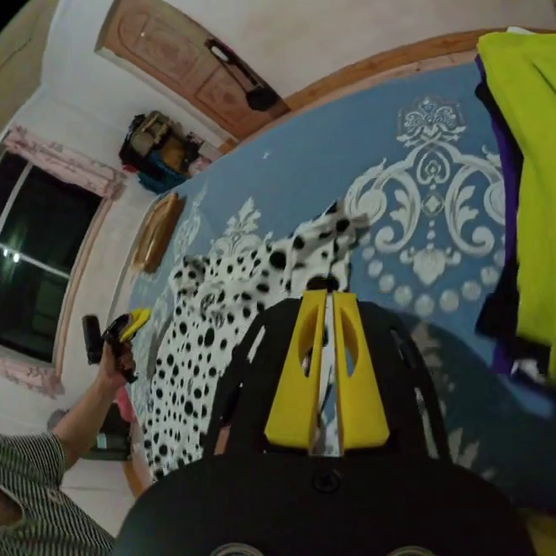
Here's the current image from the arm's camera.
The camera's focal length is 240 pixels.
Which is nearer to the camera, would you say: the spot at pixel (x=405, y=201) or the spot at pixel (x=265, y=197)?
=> The spot at pixel (x=405, y=201).
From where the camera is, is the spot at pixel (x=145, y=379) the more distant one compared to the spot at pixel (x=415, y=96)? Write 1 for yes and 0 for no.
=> 1
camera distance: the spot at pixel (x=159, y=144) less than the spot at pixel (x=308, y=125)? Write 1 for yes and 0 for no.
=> 0
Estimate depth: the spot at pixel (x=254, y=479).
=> 0.042m.
